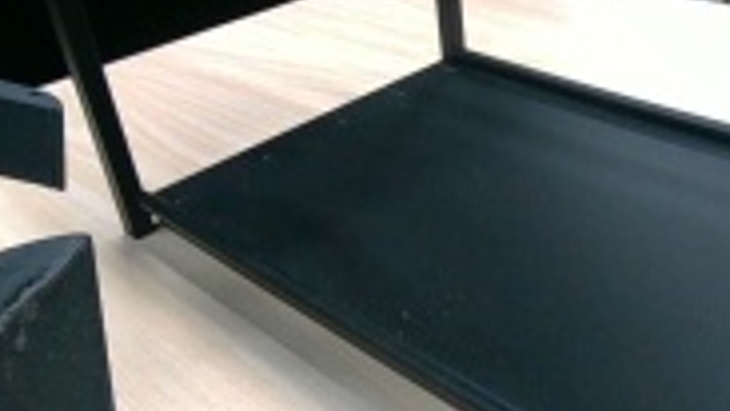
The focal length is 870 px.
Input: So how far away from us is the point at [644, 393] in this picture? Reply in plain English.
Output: The camera sees the point at [644, 393] at a depth of 25.8 centimeters.
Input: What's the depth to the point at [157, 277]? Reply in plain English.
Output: The distance between the camera and the point at [157, 277] comes out to 37.0 centimeters.
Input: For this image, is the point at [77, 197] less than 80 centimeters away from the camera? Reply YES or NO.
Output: YES
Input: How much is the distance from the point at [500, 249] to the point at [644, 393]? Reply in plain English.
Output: The actual distance between the point at [500, 249] and the point at [644, 393] is close to 8.7 centimeters.
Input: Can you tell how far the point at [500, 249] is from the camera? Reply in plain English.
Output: By my estimate, the point at [500, 249] is 32.7 centimeters from the camera.
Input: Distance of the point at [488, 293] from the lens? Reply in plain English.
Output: In this image, the depth of the point at [488, 293] is roughly 30.7 centimeters.
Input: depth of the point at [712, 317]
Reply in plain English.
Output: The distance from the camera to the point at [712, 317] is 28.3 centimeters.
